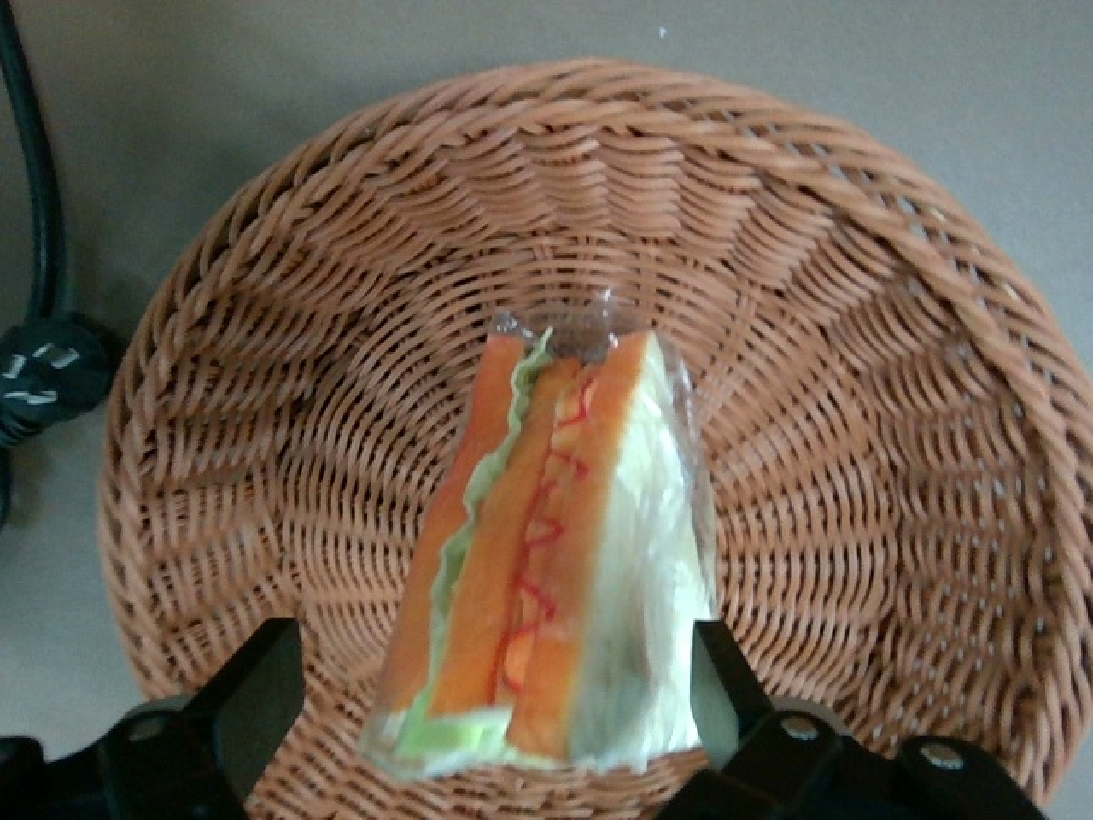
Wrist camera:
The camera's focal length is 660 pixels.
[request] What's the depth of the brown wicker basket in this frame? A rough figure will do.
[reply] 20 cm
